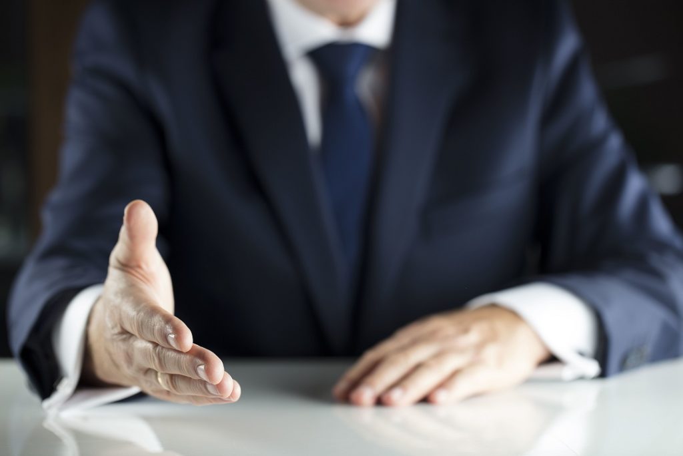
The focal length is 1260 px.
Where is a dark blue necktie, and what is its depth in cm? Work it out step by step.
Pixel: (346, 143)
Edge pixels: (338, 43), (352, 275)
Size in the image = sqrt((352 - 338)^2 + (275 - 43)^2) = 232 px
Actual size: about 23.0 cm
Depth = focal length * actual size / size in the image = 1260 * 23.0 / 232 = 124.9 cm
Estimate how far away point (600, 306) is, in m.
1.058
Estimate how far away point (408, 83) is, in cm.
124.5
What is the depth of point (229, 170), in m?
1.218
